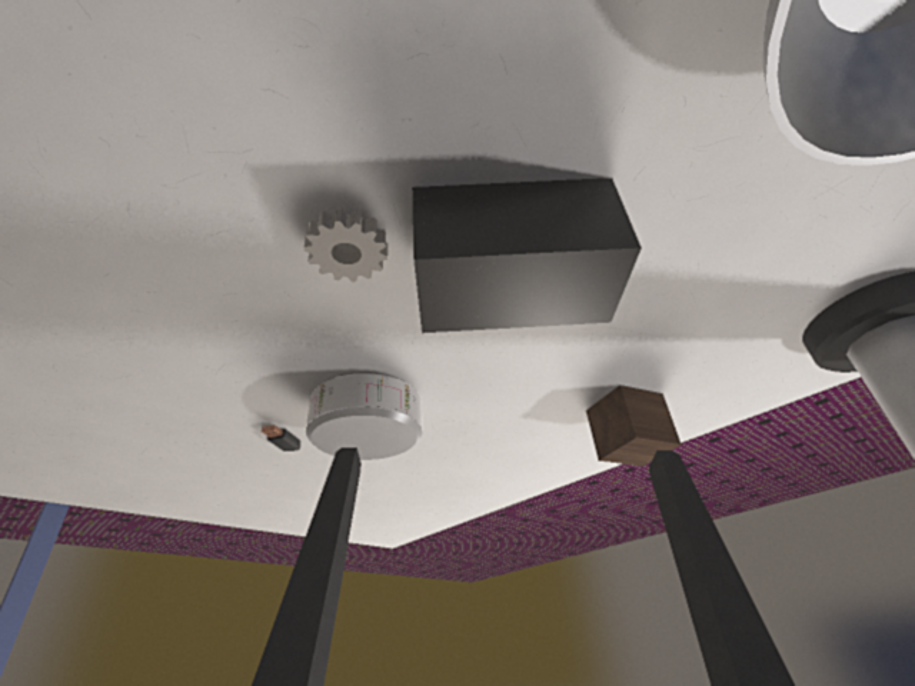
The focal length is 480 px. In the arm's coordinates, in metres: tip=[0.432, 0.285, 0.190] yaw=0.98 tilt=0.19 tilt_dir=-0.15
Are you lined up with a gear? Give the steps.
Gear: pixel (346, 232)
Where the gripper would land: (463, 139)
Gap right in the picture ≈ -0.056 m
Gap up in the picture ≈ -0.038 m
Picture right, in the arm's axes = (cos(yaw), sin(yaw)) = (cos(0.98), sin(0.98)) = (0.557, 0.830)
Picture up, in the arm's axes = (-sin(yaw), cos(yaw)) = (-0.830, 0.557)
Move = gap right * picture right + gap up * picture up = -0.056 * (0.557, 0.830) + (-0.038) * (-0.830, 0.557) = (0.000, -0.068) m
New position = tip + move = (0.432, 0.285) + (0.000, -0.068) = (0.432, 0.217) m
Distance to move = sqrt(0.000^2 + (-0.068)^2) = 0.068 m
Lined up (within 0.02 m)? 0.068 >= 0.02, so no
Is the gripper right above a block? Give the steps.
Block: pixel (521, 253)
Where the gripper would land: (463, 139)
Gap right in the picture ≈ 0.020 m
Gap up in the picture ≈ -0.023 m
Picture right, in the arm's axes = (cos(yaw), sin(yaw)) = (cos(0.98), sin(0.98)) = (0.557, 0.830)
Picture up, in the arm's axes = (-sin(yaw), cos(yaw)) = (-0.830, 0.557)
Move = gap right * picture right + gap up * picture up = 0.020 * (0.557, 0.830) + (-0.023) * (-0.830, 0.557) = (0.030, 0.004) m
New position = tip + move = (0.432, 0.285) + (0.030, 0.004) = (0.462, 0.289) m
Distance to move = sqrt(0.030^2 + 0.004^2) = 0.030 m
Lined up (within 0.02 m)? 0.030 >= 0.02, so no
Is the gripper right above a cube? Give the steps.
Cube: pixel (631, 426)
Where the gripper would land: (463, 139)
Gap right in the picture ≈ 0.125 m
Gap up in the picture ≈ -0.220 m
Picture right, in the arm's axes = (cos(yaw), sin(yaw)) = (cos(0.98), sin(0.98)) = (0.557, 0.830)
Picture up, in the arm's axes = (-sin(yaw), cos(yaw)) = (-0.830, 0.557)
Move = gap right * picture right + gap up * picture up = 0.125 * (0.557, 0.830) + (-0.220) * (-0.830, 0.557) = (0.252, -0.019) m
New position = tip + move = (0.432, 0.285) + (0.252, -0.019) = (0.684, 0.266) m
Distance to move = sqrt(0.252^2 + (-0.019)^2) = 0.253 m
Lined up (within 0.02 m)? 0.253 >= 0.02, so no
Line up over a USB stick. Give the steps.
USB stick: pixel (282, 438)
Where the gripper would land: (463, 139)
Gap right in the picture ≈ -0.152 m
Gap up in the picture ≈ -0.254 m
Picture right, in the arm's axes = (cos(yaw), sin(yaw)) = (cos(0.98), sin(0.98)) = (0.557, 0.830)
Picture up, in the arm's axes = (-sin(yaw), cos(yaw)) = (-0.830, 0.557)
Move = gap right * picture right + gap up * picture up = -0.152 * (0.557, 0.830) + (-0.254) * (-0.830, 0.557) = (0.126, -0.268) m
New position = tip + move = (0.432, 0.285) + (0.126, -0.268) = (0.558, 0.017) m
Distance to move = sqrt(0.126^2 + (-0.268)^2) = 0.296 m
Lined up before moving (within 0.02 m)? 0.296 >= 0.02, so no
